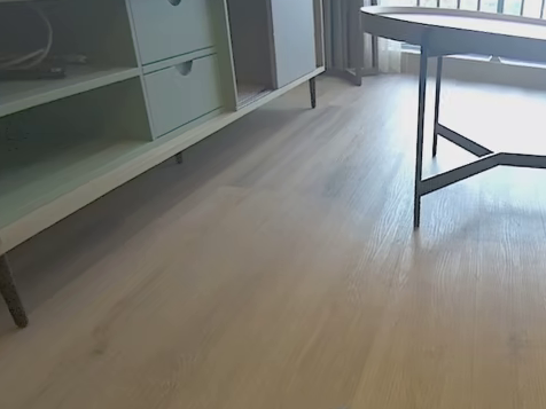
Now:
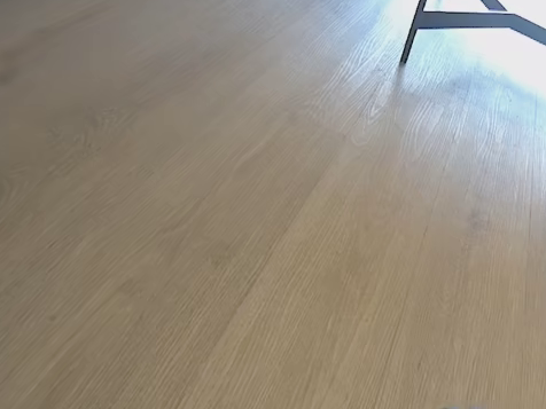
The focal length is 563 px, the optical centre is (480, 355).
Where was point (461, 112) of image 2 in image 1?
[477, 251]
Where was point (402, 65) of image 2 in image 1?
[416, 229]
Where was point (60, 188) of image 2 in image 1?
out of view
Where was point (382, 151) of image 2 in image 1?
[417, 309]
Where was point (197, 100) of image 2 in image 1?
[253, 317]
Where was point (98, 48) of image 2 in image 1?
[166, 301]
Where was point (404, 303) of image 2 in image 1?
out of view
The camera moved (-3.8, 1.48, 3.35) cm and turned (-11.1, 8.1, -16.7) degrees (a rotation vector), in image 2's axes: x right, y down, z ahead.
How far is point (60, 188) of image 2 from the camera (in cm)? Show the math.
Same point in image 1: out of view, so can't triangulate
Estimated depth ≈ 68.6 cm
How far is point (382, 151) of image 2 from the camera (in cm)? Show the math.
Same point in image 1: (417, 309)
Lens distortion: small
Corrected for the turn = (417, 309) rotated by (11.1, -8.1, 16.7) degrees = (365, 165)
Shift in x = 365 - 382 = -17 px
Pixels from centre = 365 - 480 = -115 px
Depth = (focal length × move right - pixels from centre × move ahead) / shift = (563 × (-3.8) - (-115) × 3.35) / (-17) = (-2139.4 - (-385.25)) / (-17) = -1754.15 / (-17) = 103.2 cm
